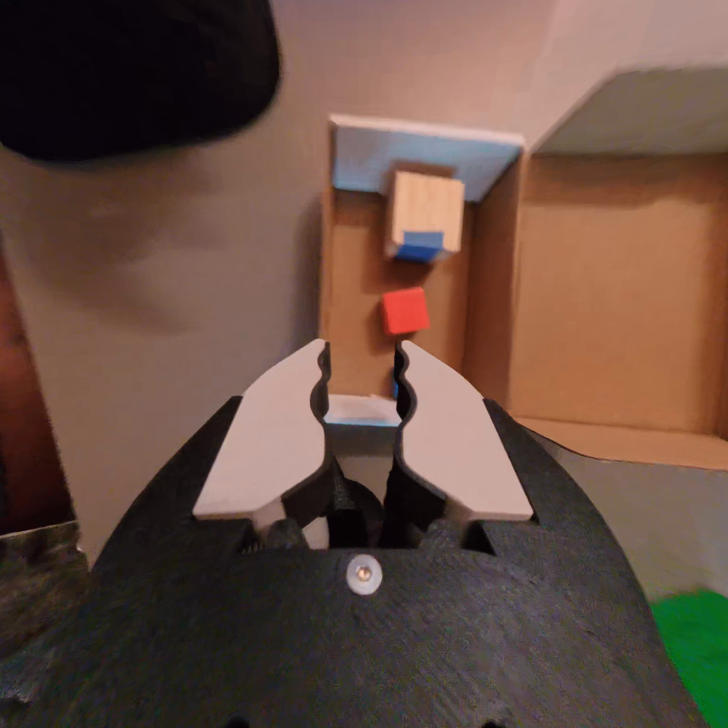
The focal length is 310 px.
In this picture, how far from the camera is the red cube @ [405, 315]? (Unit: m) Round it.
Depth: 0.19 m.

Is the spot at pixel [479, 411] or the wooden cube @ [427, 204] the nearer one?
The spot at pixel [479, 411] is nearer the lens.

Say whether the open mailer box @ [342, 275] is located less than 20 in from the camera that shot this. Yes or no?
yes

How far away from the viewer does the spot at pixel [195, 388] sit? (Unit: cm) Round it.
Maybe 20 cm.

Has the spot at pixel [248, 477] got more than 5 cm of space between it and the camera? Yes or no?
yes

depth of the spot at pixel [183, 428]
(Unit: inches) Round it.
It's about 8 in away.

